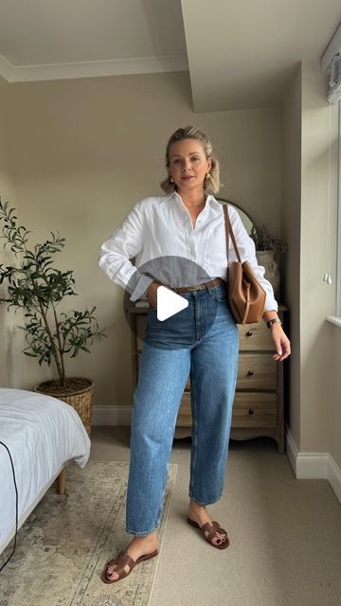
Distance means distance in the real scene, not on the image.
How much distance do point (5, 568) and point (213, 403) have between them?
943mm

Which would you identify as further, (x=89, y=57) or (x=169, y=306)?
(x=89, y=57)

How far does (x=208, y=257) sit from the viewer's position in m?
1.52

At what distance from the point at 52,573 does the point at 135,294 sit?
1008 mm

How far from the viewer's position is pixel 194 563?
162 centimetres

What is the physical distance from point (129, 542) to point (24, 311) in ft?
5.87

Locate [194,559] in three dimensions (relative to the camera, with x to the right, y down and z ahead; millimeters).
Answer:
(88, 929, 1643)

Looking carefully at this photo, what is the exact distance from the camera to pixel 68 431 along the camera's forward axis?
1938 millimetres

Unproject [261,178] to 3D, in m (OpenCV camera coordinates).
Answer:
(0.57, -0.78, 2.85)

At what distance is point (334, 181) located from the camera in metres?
2.09

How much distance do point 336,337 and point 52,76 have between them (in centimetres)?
238

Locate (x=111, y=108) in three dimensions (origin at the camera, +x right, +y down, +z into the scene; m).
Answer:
(-0.38, -1.26, 2.93)

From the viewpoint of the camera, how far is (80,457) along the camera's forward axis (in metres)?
2.06

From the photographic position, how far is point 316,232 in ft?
7.00

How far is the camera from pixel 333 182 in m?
2.09

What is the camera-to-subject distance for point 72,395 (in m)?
2.60

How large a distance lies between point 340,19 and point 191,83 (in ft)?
2.80

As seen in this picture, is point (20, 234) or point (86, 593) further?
point (20, 234)

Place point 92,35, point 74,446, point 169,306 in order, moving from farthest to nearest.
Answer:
1. point 92,35
2. point 74,446
3. point 169,306

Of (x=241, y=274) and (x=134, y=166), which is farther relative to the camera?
(x=134, y=166)

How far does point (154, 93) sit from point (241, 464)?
2.29 meters

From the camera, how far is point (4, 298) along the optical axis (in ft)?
9.34

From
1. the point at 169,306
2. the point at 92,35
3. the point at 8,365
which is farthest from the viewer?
the point at 8,365
